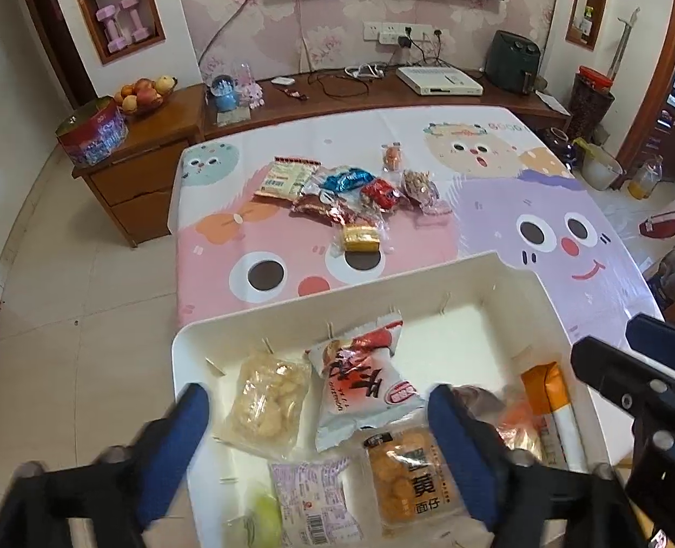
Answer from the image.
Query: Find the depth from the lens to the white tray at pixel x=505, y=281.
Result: Approximately 29.9 centimetres
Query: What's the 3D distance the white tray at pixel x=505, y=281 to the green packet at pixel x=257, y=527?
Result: Approximately 31.6 centimetres
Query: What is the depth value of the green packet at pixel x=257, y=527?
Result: Approximately 20.6 centimetres
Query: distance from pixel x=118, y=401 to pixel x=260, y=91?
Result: Approximately 126.4 centimetres
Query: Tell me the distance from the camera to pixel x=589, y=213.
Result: Approximately 42.8 centimetres
